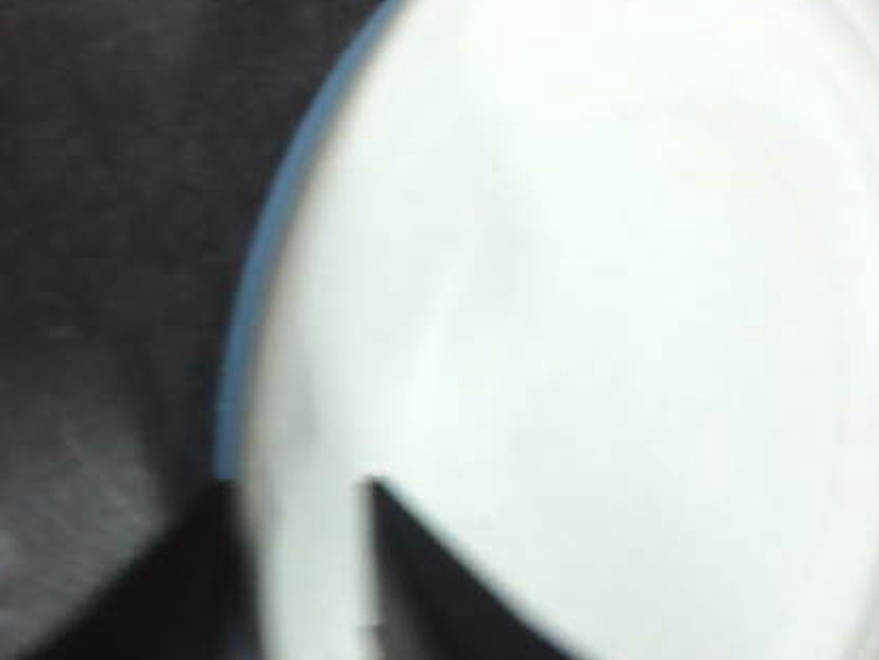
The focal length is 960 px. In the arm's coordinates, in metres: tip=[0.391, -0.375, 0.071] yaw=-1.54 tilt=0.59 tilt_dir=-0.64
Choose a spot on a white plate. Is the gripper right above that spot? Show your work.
White plate: pixel (616, 286)
Where the gripper would land: (284, 499)
Error right in the image ≈ 0.067 m
Error up in the image ≈ 0.032 m
Image right, in the arm's axes = (cos(yaw), sin(yaw)) = (cos(-1.54), sin(-1.54)) = (0.031, -1.000)
Image up, in the arm's axes = (-sin(yaw), cos(yaw)) = (1.000, 0.031)
Move = error right · image right + error up · image up = 0.067 · (0.031, -1.000) + 0.032 · (1.000, 0.031) = (0.034, -0.066) m
Target = tip + move = (0.391, -0.375) + (0.034, -0.066) = (0.425, -0.441) m
Length of the move = √(0.034² + (-0.066)²) = 0.074 m
Lined up (within 0.02 m)? 0.074 ≥ 0.02, so no
